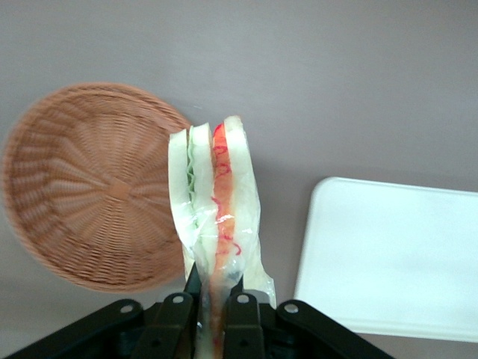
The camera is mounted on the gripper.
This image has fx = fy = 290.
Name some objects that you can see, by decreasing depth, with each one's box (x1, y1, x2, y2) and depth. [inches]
- white tray: [295, 177, 478, 342]; 18.8 in
- brown wicker basket: [3, 83, 190, 292]; 16.6 in

